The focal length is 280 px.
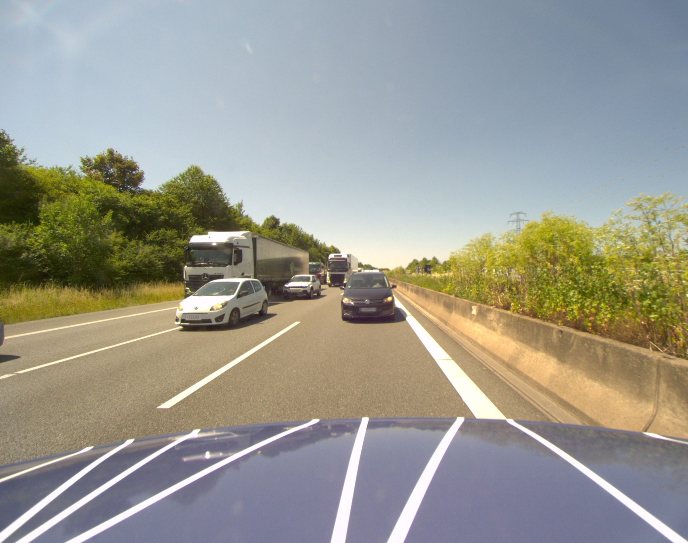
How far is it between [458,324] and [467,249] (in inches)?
78.9

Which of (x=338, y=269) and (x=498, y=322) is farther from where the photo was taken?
(x=338, y=269)

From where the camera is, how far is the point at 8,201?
62.6 feet

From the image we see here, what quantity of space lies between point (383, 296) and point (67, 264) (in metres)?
18.8

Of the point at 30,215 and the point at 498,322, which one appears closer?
the point at 498,322

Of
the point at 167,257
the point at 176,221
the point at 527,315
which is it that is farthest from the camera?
the point at 176,221

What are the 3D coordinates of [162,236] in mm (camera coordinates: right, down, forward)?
(-15848, -3050, 26396)

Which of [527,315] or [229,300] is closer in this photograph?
[527,315]

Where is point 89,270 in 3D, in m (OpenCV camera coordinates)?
(-14.73, -0.04, 17.77)

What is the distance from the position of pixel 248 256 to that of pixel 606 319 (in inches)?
597

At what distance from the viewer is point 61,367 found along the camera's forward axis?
589cm

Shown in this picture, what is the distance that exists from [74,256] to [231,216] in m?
23.5

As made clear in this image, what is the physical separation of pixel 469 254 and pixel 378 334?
10.6ft

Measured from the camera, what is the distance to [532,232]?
5027 mm

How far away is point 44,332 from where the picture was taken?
9.66 metres

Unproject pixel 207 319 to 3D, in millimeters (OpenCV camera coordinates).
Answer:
(-3735, 1360, 8195)

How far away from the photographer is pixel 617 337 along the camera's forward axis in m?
2.71

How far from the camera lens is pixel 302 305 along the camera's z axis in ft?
49.8

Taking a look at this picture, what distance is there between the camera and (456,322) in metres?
7.38

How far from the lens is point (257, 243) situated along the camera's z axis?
16.7m

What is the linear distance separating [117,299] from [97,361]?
13195 millimetres

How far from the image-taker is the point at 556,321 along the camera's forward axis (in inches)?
136

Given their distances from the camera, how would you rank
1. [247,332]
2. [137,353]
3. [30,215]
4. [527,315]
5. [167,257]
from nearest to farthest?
[527,315] < [137,353] < [247,332] < [30,215] < [167,257]
